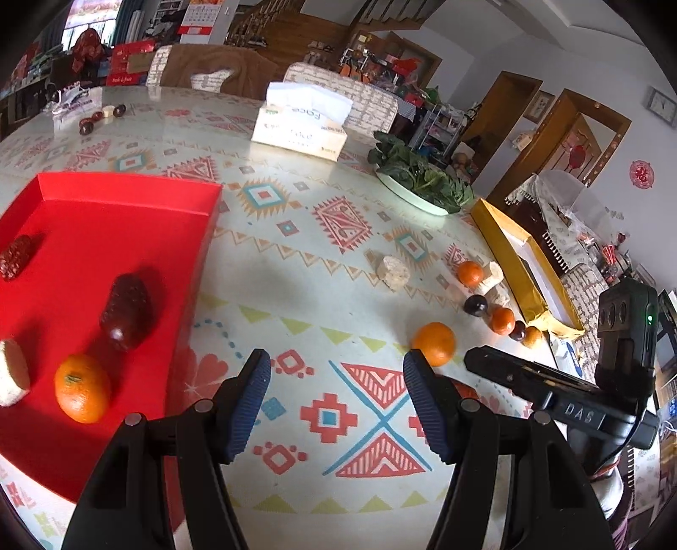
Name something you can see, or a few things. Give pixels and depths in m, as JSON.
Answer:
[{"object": "red tray", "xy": [127, 199], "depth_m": 0.169}]

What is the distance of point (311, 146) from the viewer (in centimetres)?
35.0

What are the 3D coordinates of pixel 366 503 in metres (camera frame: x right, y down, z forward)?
(0.017, 0.132, 0.116)

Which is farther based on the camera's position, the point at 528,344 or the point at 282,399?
the point at 528,344

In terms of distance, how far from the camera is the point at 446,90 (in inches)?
134.00

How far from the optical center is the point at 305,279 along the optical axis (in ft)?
0.69

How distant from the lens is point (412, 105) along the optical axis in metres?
2.21

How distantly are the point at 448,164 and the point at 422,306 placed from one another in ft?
12.39

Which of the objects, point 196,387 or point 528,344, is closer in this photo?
point 196,387

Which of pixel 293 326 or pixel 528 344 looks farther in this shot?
pixel 528 344

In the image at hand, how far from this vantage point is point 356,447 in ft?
0.46

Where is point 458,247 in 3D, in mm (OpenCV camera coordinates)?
(187, -59, 371)

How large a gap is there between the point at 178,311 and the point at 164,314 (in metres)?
0.01

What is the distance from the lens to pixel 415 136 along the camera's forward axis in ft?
11.03

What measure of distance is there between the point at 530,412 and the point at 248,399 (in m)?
0.31

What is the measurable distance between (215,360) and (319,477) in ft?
0.31

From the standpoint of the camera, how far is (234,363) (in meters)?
0.14

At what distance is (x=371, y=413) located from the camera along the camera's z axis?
158 millimetres
